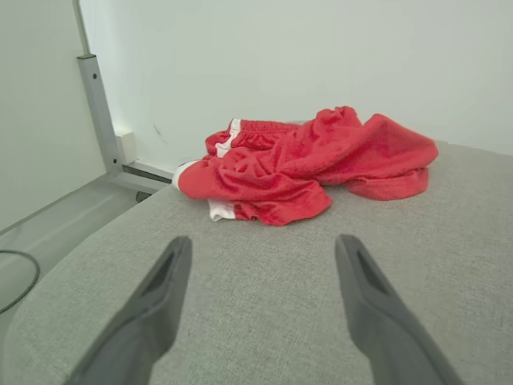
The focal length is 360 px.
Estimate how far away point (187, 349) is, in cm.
22.5
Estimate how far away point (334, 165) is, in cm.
33.7
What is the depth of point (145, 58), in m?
0.850
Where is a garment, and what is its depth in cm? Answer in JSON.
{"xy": [304, 165], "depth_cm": 32.2}
